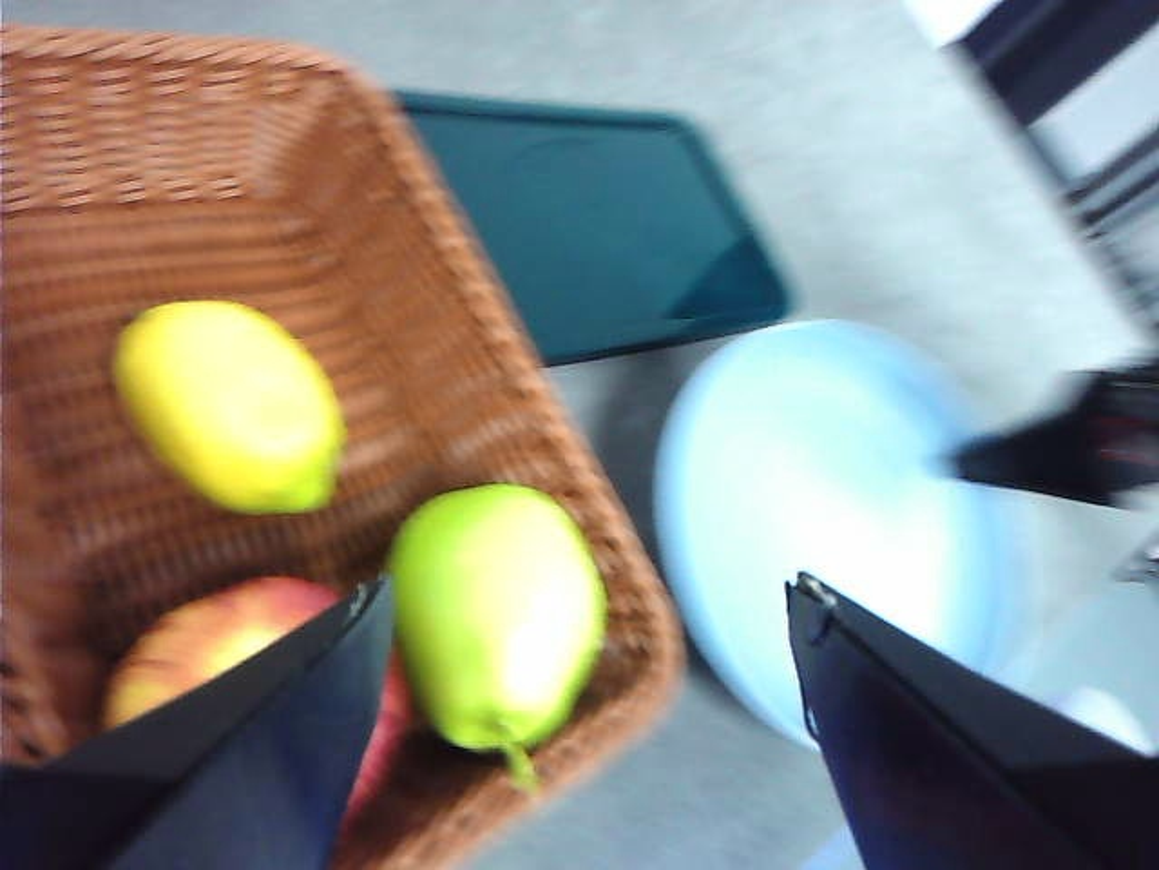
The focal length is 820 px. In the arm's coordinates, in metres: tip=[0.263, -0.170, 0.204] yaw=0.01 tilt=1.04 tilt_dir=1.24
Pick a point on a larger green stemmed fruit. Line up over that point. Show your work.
Larger green stemmed fruit: pixel (500, 602)
Going straight down, the gripper lands at: (309, 798)
Gap right in the image ≈ 0.029 m
Gap up in the image ≈ 0.046 m
Image right, in the arm's axes = (cos(yaw), sin(yaw)) = (cos(0.01), sin(0.01)) = (1.000, 0.010)
Image up, in the arm's axes = (-sin(yaw), cos(yaw)) = (-0.010, 1.000)
Move = gap right × image right + gap up × image up = 0.029 × (1.000, 0.010) + 0.046 × (-0.010, 1.000) = (0.029, 0.046) m
New position = tip + move = (0.263, -0.170) + (0.029, 0.046) = (0.292, -0.124) m
Length of the move = √(0.029² + 0.046²) = 0.054 m
Lined up to begin with (within 0.02 m)? 0.054 ≥ 0.02, so no
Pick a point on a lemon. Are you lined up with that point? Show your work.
Lemon: pixel (227, 397)
Going straight down, the gripper lands at: (309, 798)
Gap right in the image ≈ -0.059 m
Gap up in the image ≈ 0.100 m
Image right, in the arm's axes = (cos(yaw), sin(yaw)) = (cos(0.01), sin(0.01)) = (1.000, 0.010)
Image up, in the arm's axes = (-sin(yaw), cos(yaw)) = (-0.010, 1.000)
Move = gap right × image right + gap up × image up = -0.059 × (1.000, 0.010) + 0.100 × (-0.010, 1.000) = (-0.060, 0.099) m
New position = tip + move = (0.263, -0.170) + (-0.060, 0.099) = (0.203, -0.071) m
Length of the move = √((-0.060)² + 0.099²) = 0.116 m
Lined up (within 0.02 m)? 0.116 ≥ 0.02, so no
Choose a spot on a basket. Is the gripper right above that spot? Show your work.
Basket: pixel (183, 167)
Going straight down, the gripper lands at: (309, 798)
Gap right in the image ≈ -0.097 m
Gap up in the image ≈ 0.222 m
Image right, in the arm's axes = (cos(yaw), sin(yaw)) = (cos(0.01), sin(0.01)) = (1.000, 0.010)
Image up, in the arm's axes = (-sin(yaw), cos(yaw)) = (-0.010, 1.000)
Move = gap right × image right + gap up × image up = -0.097 × (1.000, 0.010) + 0.222 × (-0.010, 1.000) = (-0.099, 0.221) m
New position = tip + move = (0.263, -0.170) + (-0.099, 0.221) = (0.164, 0.051) m
Length of the move = √((-0.099)² + 0.221²) = 0.242 m
Lined up (within 0.02 m)? 0.242 ≥ 0.02, so no
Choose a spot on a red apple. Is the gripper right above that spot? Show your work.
Red apple: pixel (220, 629)
Going straight down, the gripper lands at: (309, 798)
Gap right in the image ≈ -0.045 m
Gap up in the image ≈ 0.024 m
Image right, in the arm's axes = (cos(yaw), sin(yaw)) = (cos(0.01), sin(0.01)) = (1.000, 0.010)
Image up, in the arm's axes = (-sin(yaw), cos(yaw)) = (-0.010, 1.000)
Move = gap right × image right + gap up × image up = -0.045 × (1.000, 0.010) + 0.024 × (-0.010, 1.000) = (-0.045, 0.024) m
New position = tip + move = (0.263, -0.170) + (-0.045, 0.024) = (0.218, -0.146) m
Length of the move = √((-0.045)² + 0.024²) = 0.051 m
Lined up (within 0.02 m)? 0.051 ≥ 0.02, so no
